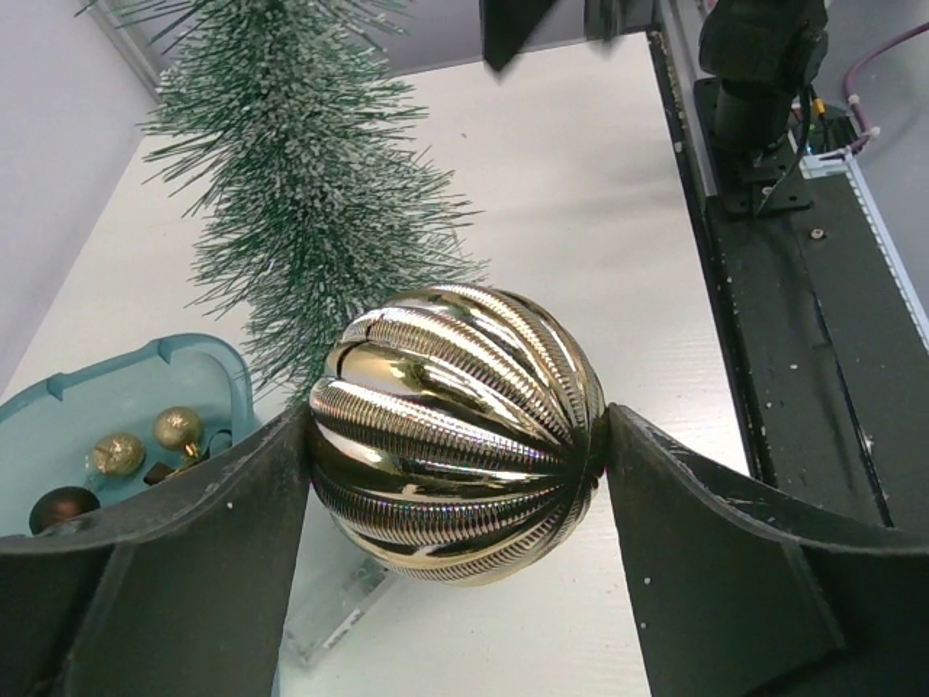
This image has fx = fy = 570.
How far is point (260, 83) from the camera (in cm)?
18.7
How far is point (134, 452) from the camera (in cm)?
48.7
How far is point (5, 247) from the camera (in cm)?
61.7
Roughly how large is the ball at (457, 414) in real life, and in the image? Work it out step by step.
True size: about 7.1 cm
Edges: (457, 285), (457, 584)
Apparent size = 584 - 285 = 299 px
